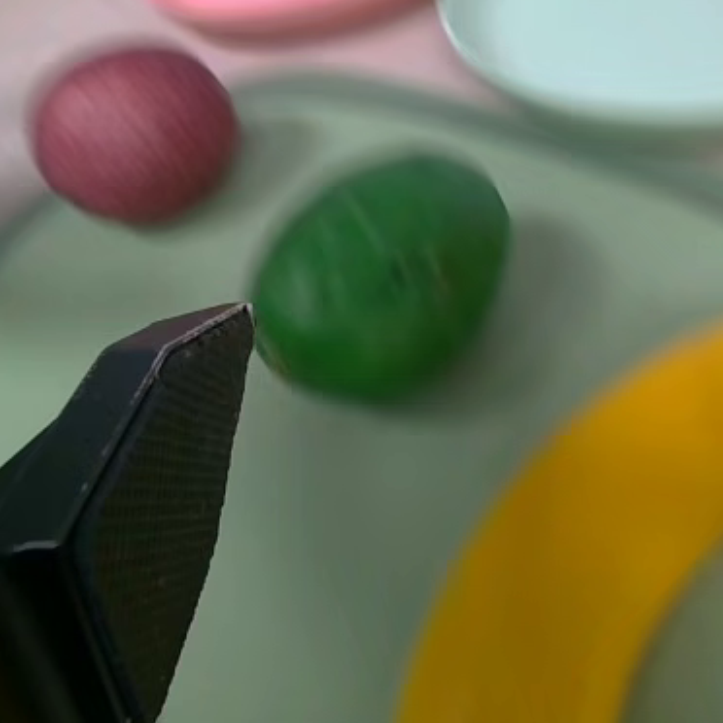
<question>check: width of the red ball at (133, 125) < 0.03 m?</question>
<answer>No.</answer>
